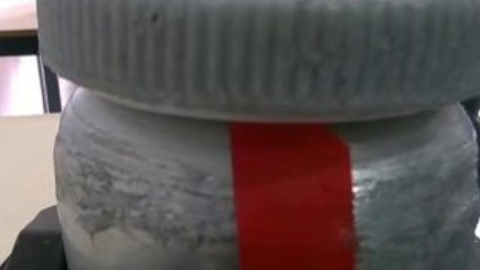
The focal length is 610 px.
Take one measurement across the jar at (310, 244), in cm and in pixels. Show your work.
True size ≈ 4.4 cm
Endpoints: (65, 244), (473, 244)
Size in pixels = 473 − 65 = 408 px
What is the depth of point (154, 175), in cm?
5.8
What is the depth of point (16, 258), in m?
0.072
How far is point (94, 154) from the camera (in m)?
0.061
